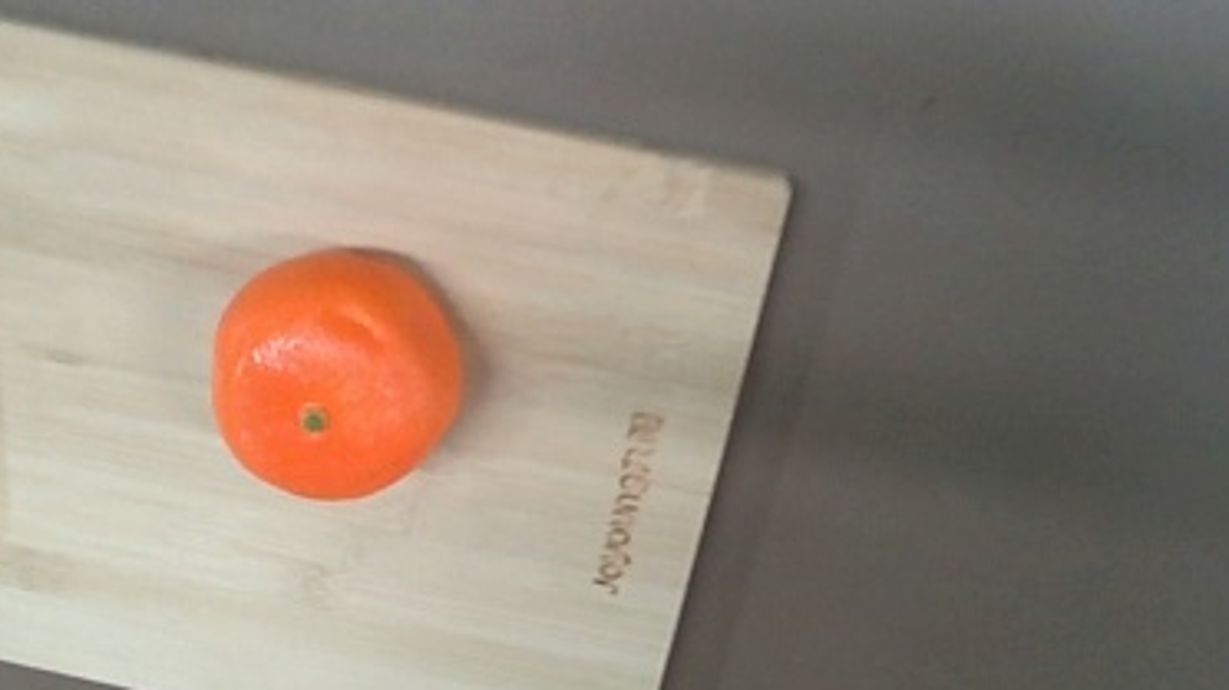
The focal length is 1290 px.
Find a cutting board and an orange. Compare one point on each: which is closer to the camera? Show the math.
Cutting board: pixel (477, 615), depth ≈ 45.9 cm
Orange: pixel (338, 384), depth ≈ 37.1 cm
Compare the depths: 37.1 < 45.9
Answer: orange
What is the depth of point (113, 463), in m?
0.450
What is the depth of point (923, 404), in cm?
42.6
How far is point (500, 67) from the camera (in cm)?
39.7
